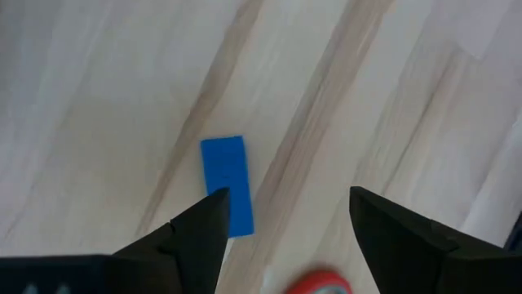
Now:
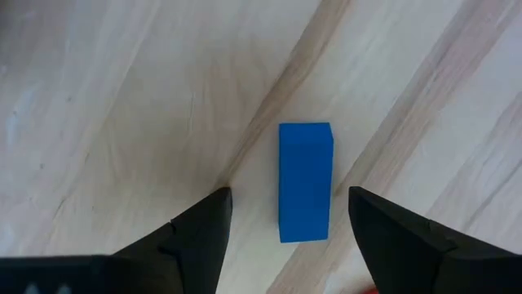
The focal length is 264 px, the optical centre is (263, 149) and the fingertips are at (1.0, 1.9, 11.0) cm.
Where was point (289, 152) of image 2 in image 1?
[210, 161]
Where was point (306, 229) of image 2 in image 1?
[237, 226]
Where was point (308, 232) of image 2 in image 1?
[237, 227]
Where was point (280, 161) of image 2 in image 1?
[205, 169]
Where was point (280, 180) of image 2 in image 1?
[208, 186]
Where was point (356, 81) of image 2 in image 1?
[261, 97]
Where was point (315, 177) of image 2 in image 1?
[236, 180]
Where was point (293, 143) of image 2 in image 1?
[214, 155]
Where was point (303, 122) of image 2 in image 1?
[220, 137]
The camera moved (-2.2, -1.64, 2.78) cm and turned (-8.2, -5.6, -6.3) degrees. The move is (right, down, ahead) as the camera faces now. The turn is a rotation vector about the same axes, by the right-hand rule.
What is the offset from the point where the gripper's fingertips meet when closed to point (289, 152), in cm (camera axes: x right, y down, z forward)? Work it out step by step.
In image 1: (210, 161)
Lens distortion: small
Corrected for the turn = (210, 161) rotated by (8.2, 5.6, 6.3) degrees = (237, 119)
Parallax in x = 237 − 289 = -52 px
Pixels from centre = 237 − 263 = -26 px
Depth = (focal length × move right − pixels from centre × move ahead) ÷ parallax = (264 × (-2.2) − (-26) × 2.78) ÷ (-52) = (-580.8 − (-72.28)) ÷ (-52) = -508.52 ÷ (-52) = 9.8 cm
Right of the camera = (x − centre x) × depth ÷ focal length = (289 − 263) × 9.8 ÷ 264 = 1.0 cm
Down from the camera = (y − centre y) × depth ÷ focal length = (152 − 149) × 9.8 ÷ 264 = 0.1 cm
From the fingertips = (right, down, depth) − fingertips = (1.0, 0.1, 9.8) − (1.0, 1.9, 11.0) = (0.0, -1.8, -1.2) cm
Between the fingers? no
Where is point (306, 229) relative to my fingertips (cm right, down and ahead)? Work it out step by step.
In image 1: (237, 226)
Lens distortion: small
Corrected for the turn = (237, 226) rotated by (8.2, 5.6, 6.3) degrees = (257, 184)
Parallax in x = 257 − 306 = -49 px
Pixels from centre = 257 − 263 = -6 px
Depth = (focal length × move right − pixels from centre × move ahead) ÷ parallax = (264 × (-2.2) − (-6) × 2.78) ÷ (-49) = (-580.8 − (-16.68)) ÷ (-49) = -564.12 ÷ (-49) = 11.5 cm
Right of the camera = (x − centre x) × depth ÷ focal length = (306 − 263) × 11.5 ÷ 264 = 1.9 cm
Down from the camera = (y − centre y) × depth ÷ focal length = (229 − 149) × 11.5 ÷ 264 = 3.5 cm
From the fingertips = (right, down, depth) − fingertips = (1.9, 3.5, 11.5) − (1.0, 1.9, 11.0) = (0.9, 1.6, 0.5) cm
Between the fingers? maybe
